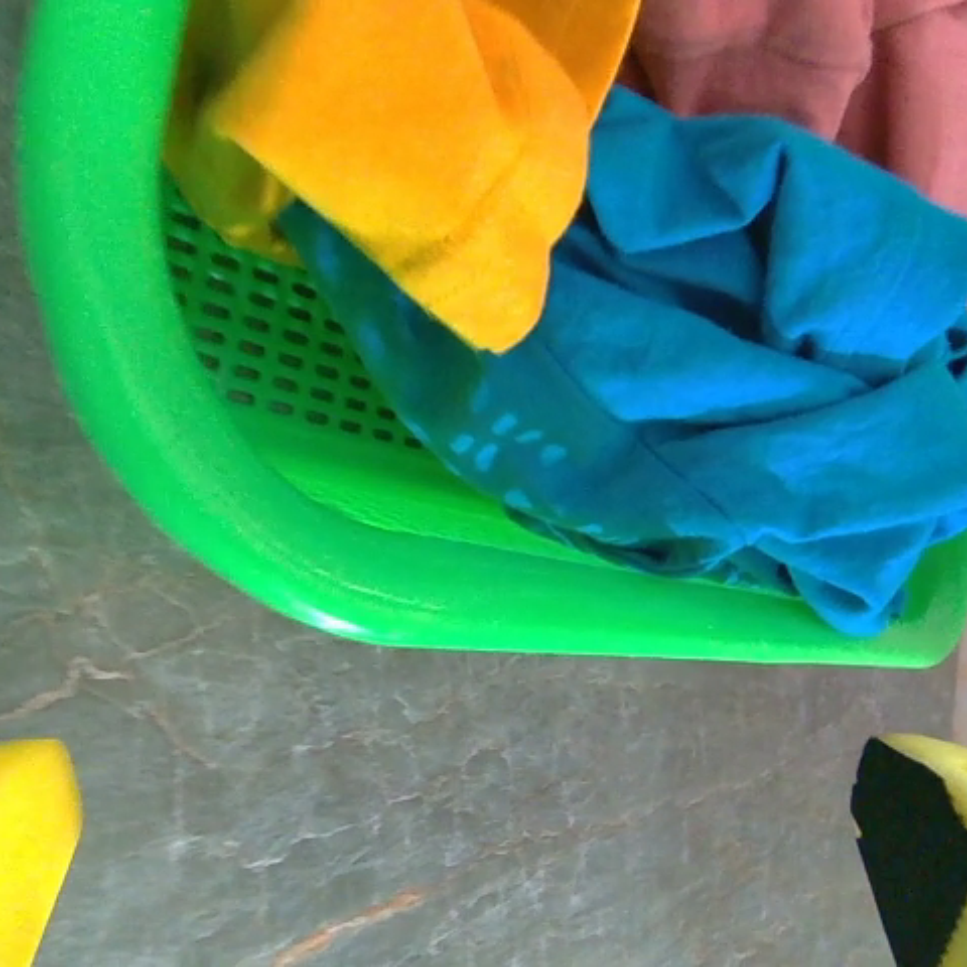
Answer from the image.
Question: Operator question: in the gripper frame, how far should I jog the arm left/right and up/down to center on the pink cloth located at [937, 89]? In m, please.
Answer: You'd move 0.150 metres right and 0.077 metres up.

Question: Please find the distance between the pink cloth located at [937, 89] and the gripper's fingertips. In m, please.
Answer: Distance is 0.271 metres.

